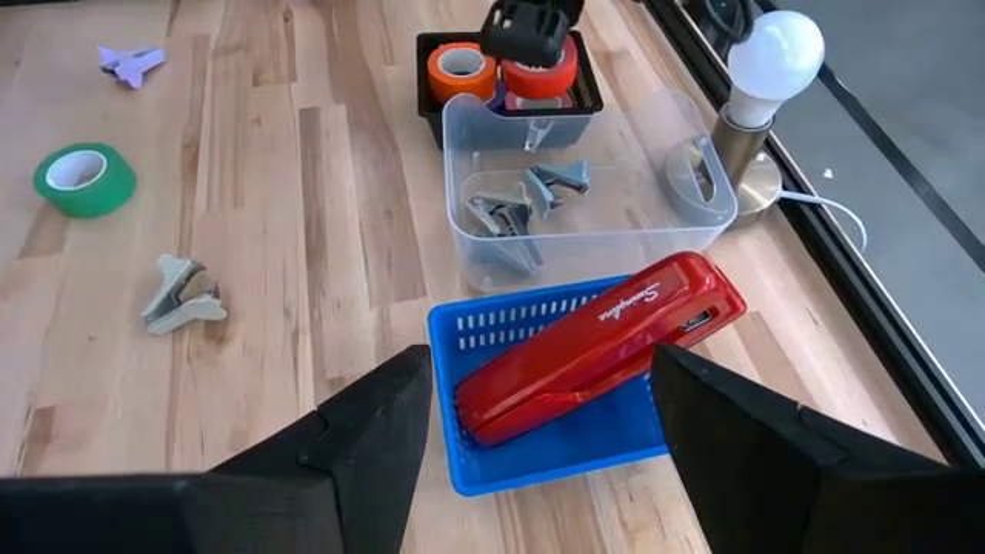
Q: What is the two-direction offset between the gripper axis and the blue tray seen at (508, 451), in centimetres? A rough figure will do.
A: left by 1, then down by 16
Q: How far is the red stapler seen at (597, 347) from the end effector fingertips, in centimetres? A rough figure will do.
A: 16
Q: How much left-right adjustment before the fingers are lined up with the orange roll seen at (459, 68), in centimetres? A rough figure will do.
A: left by 5
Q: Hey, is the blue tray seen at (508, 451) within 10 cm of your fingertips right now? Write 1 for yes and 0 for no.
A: 0
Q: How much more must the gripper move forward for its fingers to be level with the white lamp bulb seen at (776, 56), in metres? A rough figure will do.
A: 0.26
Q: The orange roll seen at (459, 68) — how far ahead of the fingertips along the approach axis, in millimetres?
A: 409
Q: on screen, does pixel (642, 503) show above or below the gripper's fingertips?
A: below
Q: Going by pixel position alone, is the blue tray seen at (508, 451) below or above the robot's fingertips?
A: below
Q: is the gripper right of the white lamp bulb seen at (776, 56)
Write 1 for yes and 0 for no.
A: 0
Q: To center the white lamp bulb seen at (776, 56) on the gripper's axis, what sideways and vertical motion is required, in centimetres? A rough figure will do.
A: right by 17, then up by 8
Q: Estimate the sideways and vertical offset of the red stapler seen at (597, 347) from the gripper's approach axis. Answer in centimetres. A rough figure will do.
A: right by 4, then down by 7
